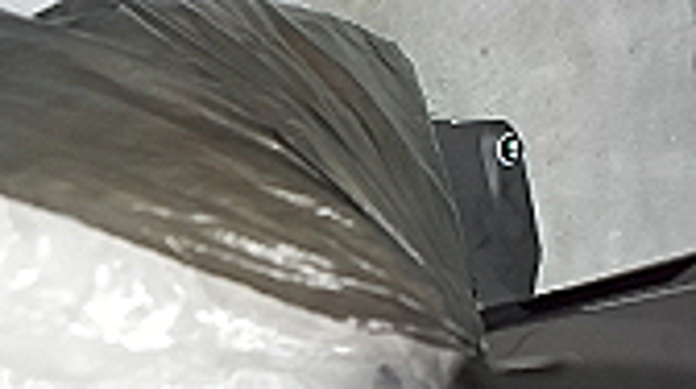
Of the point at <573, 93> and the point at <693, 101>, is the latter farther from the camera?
yes
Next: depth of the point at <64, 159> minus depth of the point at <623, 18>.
around -1.33 meters
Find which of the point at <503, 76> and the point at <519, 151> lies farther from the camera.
the point at <503, 76>
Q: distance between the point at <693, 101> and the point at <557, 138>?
around 1.18 meters
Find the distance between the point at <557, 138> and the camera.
around 1.26 meters
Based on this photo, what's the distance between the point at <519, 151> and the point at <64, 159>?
around 0.66 meters
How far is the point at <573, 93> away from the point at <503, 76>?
around 0.38 meters
